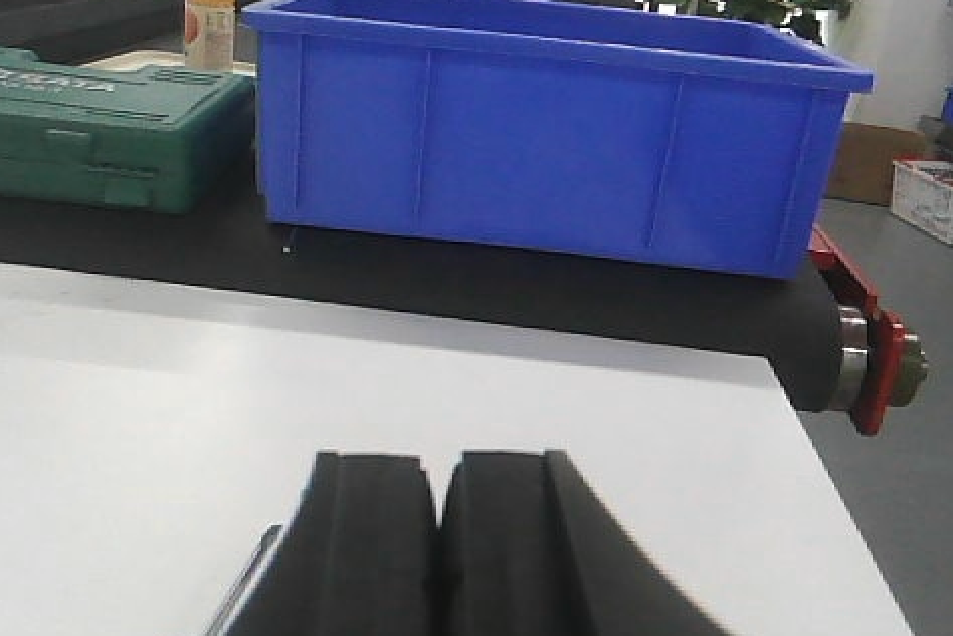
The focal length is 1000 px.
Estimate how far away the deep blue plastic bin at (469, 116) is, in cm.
77.9
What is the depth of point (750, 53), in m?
1.04
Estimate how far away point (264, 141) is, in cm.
80.5
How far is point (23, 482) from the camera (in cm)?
52.3
